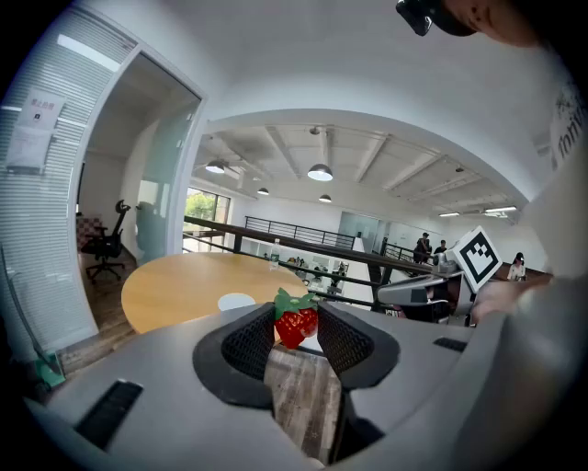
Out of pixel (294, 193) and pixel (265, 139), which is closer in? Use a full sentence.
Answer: Looking at pixel (294, 193) and pixel (265, 139), what sits nearer the lens is pixel (265, 139).
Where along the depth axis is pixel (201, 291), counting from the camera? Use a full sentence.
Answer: As far as I can tell, pixel (201, 291) is 0.55 m from the camera.
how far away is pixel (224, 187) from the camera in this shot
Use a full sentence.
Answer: Pixel (224, 187) appears at a camera distance of 5.62 m.
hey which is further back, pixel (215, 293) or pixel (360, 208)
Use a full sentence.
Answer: Of pixel (215, 293) and pixel (360, 208), the one with the larger depth is pixel (360, 208).
